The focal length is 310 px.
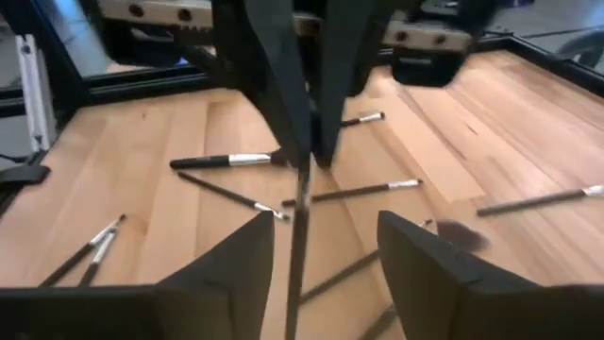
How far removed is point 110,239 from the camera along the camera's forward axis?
273 mm

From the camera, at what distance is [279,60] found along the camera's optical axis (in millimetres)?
104

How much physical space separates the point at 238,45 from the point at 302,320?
17.9 centimetres

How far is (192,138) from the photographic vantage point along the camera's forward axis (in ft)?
1.26

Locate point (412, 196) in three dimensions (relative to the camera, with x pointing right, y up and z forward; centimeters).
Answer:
(10.9, -2.4, 29.2)

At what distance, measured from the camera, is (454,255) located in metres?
0.07

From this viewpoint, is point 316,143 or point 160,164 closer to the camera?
point 316,143

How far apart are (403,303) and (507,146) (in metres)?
0.33

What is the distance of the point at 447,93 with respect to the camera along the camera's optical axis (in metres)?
0.43

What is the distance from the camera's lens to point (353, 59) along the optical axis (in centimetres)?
11.1

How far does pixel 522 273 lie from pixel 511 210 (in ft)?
0.21

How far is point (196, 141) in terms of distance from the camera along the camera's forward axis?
0.38 metres

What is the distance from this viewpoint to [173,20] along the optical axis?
13.3 cm

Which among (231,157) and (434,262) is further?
(231,157)

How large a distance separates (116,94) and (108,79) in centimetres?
4.5

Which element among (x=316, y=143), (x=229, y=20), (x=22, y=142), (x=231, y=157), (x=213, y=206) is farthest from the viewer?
(x=22, y=142)

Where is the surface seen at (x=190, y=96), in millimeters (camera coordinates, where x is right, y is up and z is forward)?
(-168, 116, 472)

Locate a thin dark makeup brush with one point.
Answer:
(300, 217)
